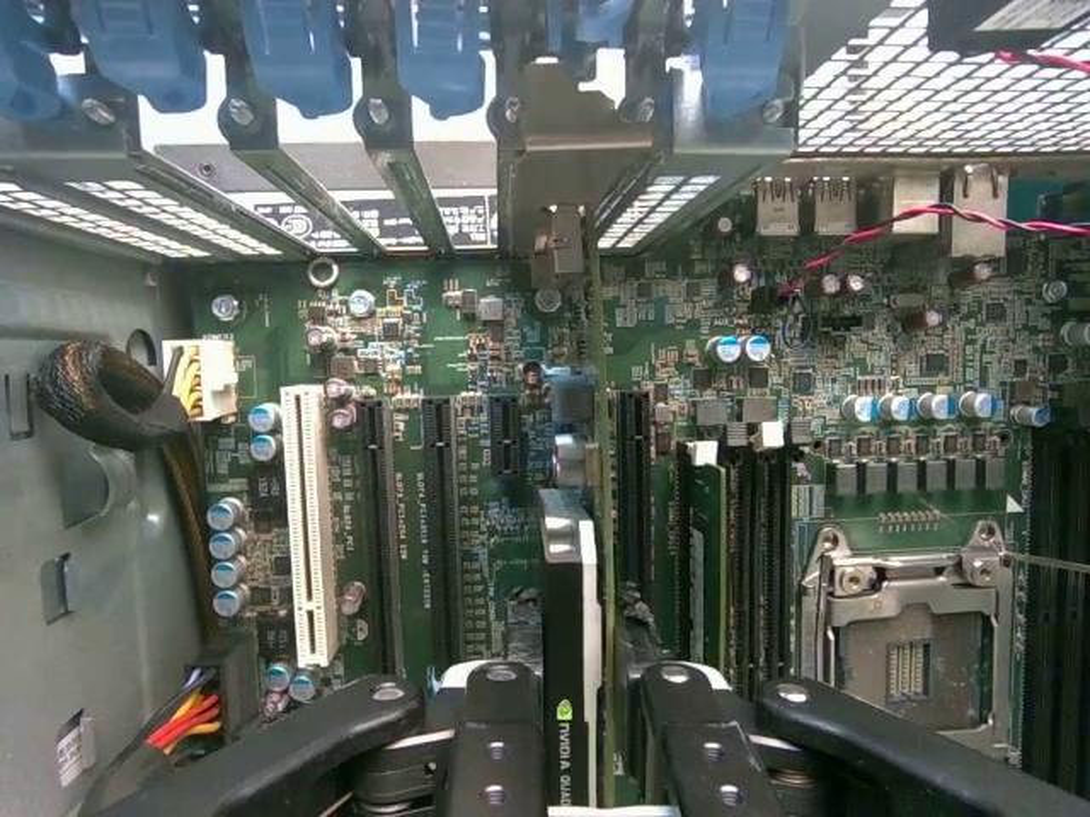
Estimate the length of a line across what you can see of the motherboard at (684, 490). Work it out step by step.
Real span ≈ 27.4 cm
Edges: (208, 478), (1030, 499)
Span in the image = √((1030 - 208)² + (499 - 478)²) = 822 px
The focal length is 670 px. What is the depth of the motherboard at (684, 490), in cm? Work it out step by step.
Distance from the camera = focal length · real span / span in the image = 670 · 27.4 / 822 = 22.3 cm
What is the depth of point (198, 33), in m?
0.09
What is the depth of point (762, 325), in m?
0.22
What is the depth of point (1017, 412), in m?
0.23
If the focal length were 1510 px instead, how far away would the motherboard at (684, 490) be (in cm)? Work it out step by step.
Distance from the camera = focal length · real span / span in the image = 1510 · 27.4 / 822 = 50.3 cm
